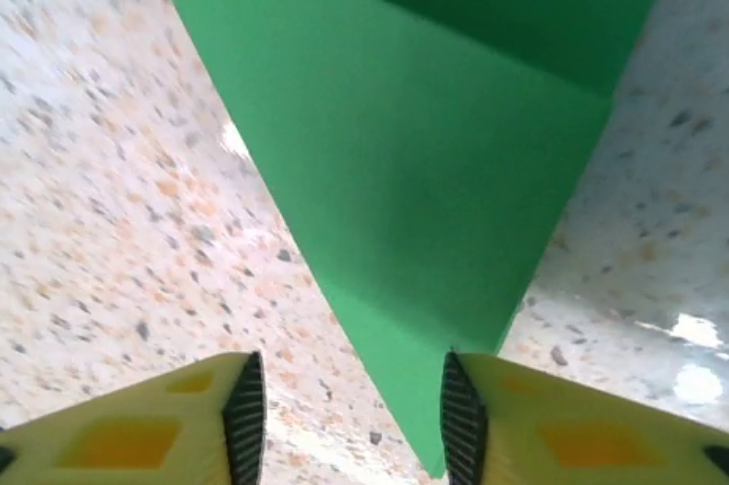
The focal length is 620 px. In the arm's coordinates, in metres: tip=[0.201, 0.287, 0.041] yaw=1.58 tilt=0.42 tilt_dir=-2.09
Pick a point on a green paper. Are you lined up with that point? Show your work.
Green paper: at (421, 87)
Spot straight below the gripper: (406, 298)
Offset right in the picture ≈ 0.003 m
Offset up in the picture ≈ 0.042 m
Picture right, in the arm's axes = (cos(yaw), sin(yaw)) = (cos(1.58), sin(1.58)) = (-0.009, 1.000)
Picture up, in the arm's axes = (-sin(yaw), cos(yaw)) = (-1.000, -0.009)
Move = offset right × picture right + offset up × picture up = 0.003 × (-0.009, 1.000) + 0.042 × (-1.000, -0.009) = (-0.042, 0.003) m
Target = tip + move = (0.201, 0.287) + (-0.042, 0.003) = (0.159, 0.290) m
Length of the move = √((-0.042)² + 0.003²) = 0.042 m
Lined up (within 0.02 m)? 0.042 ≥ 0.02, so no
